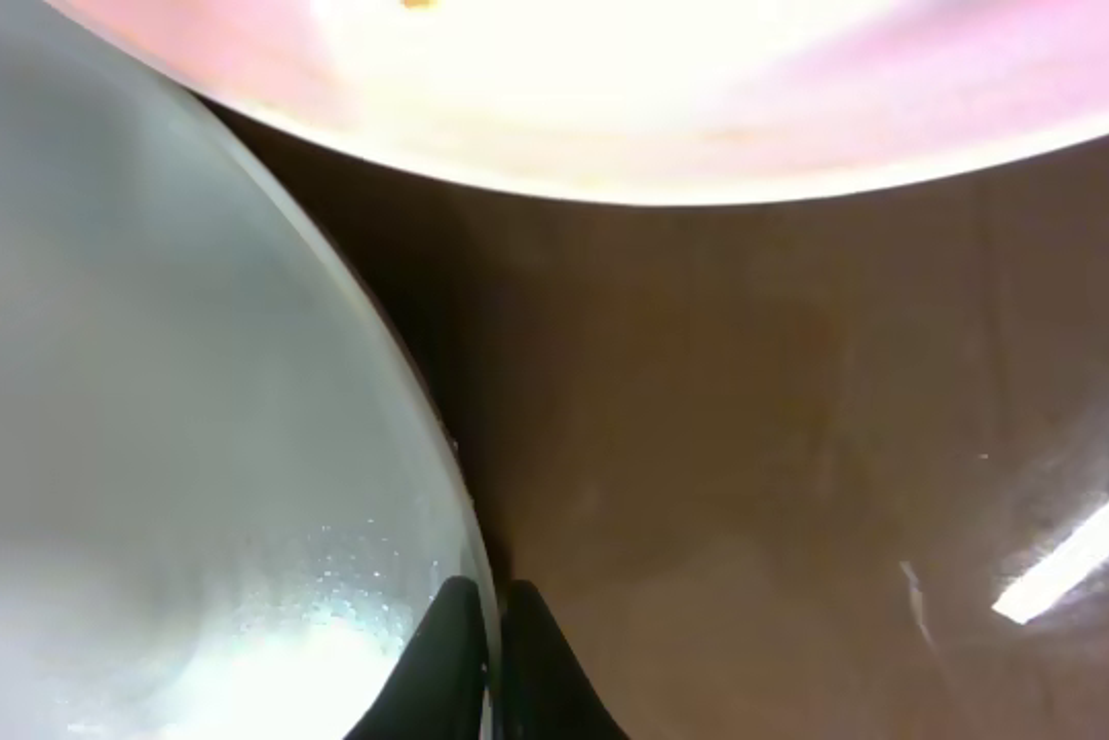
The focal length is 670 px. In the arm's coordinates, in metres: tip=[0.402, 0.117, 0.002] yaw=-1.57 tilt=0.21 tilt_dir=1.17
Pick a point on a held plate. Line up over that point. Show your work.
Held plate: pixel (107, 412)
Spot straight below the gripper: (499, 571)
Gap right in the picture ≈ -0.063 m
Gap up in the picture ≈ 0.022 m
Picture right, in the arm's axes = (cos(yaw), sin(yaw)) = (cos(-1.57), sin(-1.57)) = (0.001, -1.000)
Picture up, in the arm's axes = (-sin(yaw), cos(yaw)) = (1.000, 0.001)
Move = gap right × picture right + gap up × picture up = -0.063 × (0.001, -1.000) + 0.022 × (1.000, 0.001) = (0.022, 0.063) m
Goal = tip + move = (0.402, 0.117) + (0.022, 0.063) = (0.424, 0.180) m
Length of the move = √(0.022² + 0.063²) = 0.067 m
Lined up before moving (within 0.02 m)? 0.067 ≥ 0.02, so no
